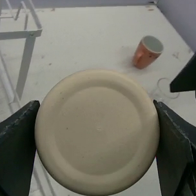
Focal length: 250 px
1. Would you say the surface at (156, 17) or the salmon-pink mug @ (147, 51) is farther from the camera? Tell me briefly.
That would be the surface at (156, 17).
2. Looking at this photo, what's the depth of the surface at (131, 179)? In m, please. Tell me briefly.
0.116 meters or so.
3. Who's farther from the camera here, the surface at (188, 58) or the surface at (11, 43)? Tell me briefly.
The surface at (188, 58) lies farther out.
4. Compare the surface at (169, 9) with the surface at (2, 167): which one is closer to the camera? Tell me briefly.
the surface at (2, 167)
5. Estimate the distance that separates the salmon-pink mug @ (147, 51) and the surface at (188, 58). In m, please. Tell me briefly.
Close to 0.272 meters.
